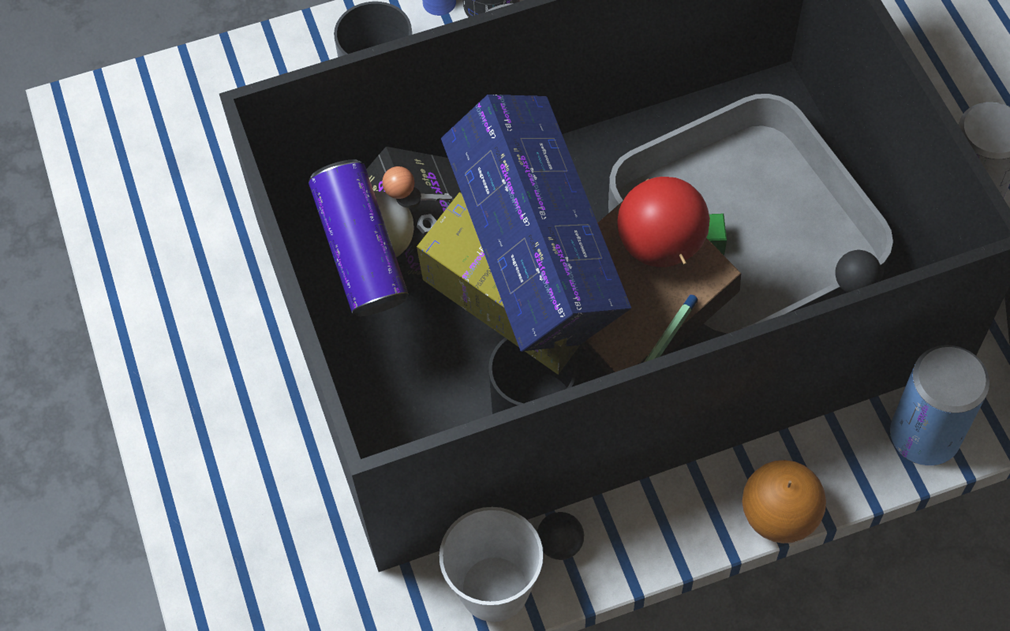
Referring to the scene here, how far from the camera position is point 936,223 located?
1.53 meters

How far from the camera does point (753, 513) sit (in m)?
1.46

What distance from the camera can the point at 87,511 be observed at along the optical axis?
2.18m

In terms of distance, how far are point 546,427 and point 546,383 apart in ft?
0.72

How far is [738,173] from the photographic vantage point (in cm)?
168.1

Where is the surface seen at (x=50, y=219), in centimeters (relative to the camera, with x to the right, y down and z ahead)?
(-66.5, -14.0, 240.9)

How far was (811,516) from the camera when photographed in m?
1.45

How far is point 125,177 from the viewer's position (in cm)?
170.8

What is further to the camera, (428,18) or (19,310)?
(19,310)

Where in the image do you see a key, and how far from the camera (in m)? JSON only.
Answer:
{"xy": [418, 197], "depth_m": 1.524}

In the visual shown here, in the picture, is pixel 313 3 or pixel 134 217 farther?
pixel 313 3

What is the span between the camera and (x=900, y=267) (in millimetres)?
1625

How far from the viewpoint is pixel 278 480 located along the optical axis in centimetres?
153.7

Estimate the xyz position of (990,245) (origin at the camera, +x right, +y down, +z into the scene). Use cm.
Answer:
(40.9, -5.9, 138.3)

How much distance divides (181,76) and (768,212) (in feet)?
2.11

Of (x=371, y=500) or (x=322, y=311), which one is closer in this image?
(x=371, y=500)

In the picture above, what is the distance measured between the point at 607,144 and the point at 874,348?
0.39m

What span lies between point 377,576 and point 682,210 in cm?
42.9
